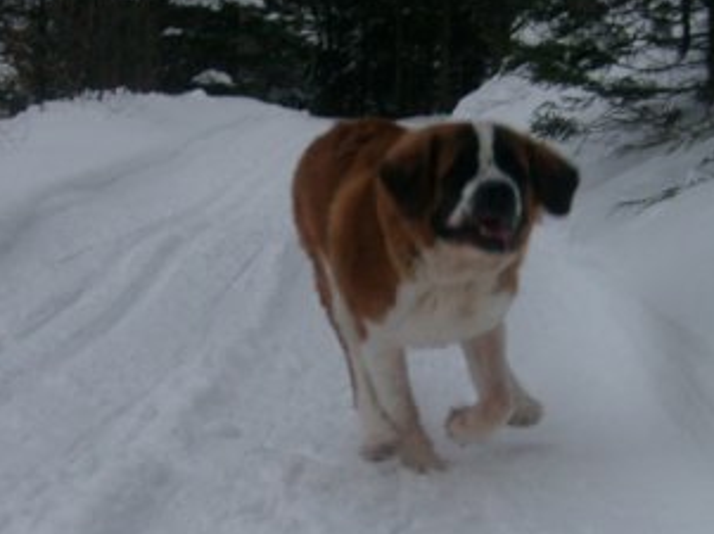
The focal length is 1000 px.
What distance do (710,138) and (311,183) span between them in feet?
13.4

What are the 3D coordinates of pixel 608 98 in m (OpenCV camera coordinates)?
(2.01, -1.33, 8.01)

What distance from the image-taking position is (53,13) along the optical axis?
54.3 feet

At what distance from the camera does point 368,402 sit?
12.0 feet

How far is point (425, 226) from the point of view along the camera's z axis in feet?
11.0

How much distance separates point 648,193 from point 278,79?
18.3 meters

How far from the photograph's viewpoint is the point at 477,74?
27.7 m

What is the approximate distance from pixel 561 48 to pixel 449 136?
4.65 m

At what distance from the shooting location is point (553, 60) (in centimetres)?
770

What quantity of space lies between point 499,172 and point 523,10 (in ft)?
20.8

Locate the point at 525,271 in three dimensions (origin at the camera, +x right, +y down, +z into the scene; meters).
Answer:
(1.13, 0.03, 6.64)

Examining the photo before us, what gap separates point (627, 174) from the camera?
305 inches

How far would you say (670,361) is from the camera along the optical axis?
411cm

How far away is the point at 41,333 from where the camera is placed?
4926mm

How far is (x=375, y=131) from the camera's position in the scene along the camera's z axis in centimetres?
440

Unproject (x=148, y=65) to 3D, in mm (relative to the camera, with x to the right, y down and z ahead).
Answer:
(-3664, -3537, 18216)
